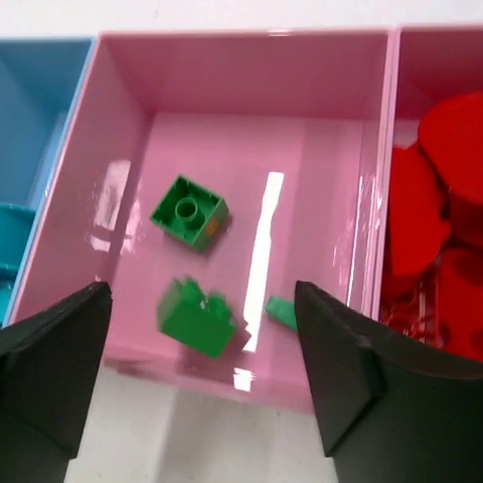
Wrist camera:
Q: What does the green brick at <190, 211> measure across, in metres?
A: about 0.038 meters
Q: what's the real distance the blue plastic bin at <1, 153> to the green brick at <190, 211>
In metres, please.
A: about 0.136 meters
